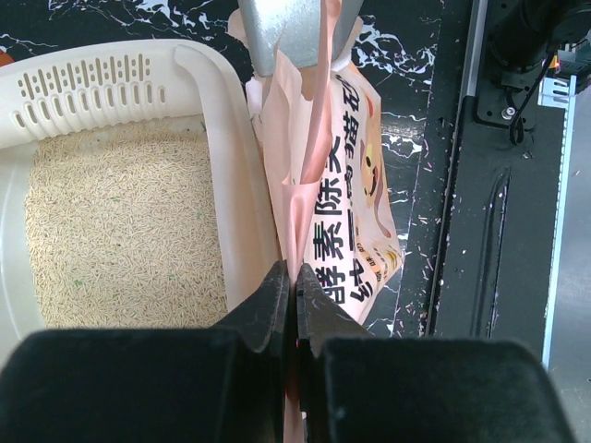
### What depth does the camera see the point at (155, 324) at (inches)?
It's about 14.8 in away.

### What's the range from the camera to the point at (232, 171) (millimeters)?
Depth: 277 mm.

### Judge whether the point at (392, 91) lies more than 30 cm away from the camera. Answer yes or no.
Yes.

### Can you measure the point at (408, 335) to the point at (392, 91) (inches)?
Estimated: 11.2 in.

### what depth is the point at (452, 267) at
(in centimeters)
That's 39.9 cm.

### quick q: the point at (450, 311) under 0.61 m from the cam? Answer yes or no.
Yes.

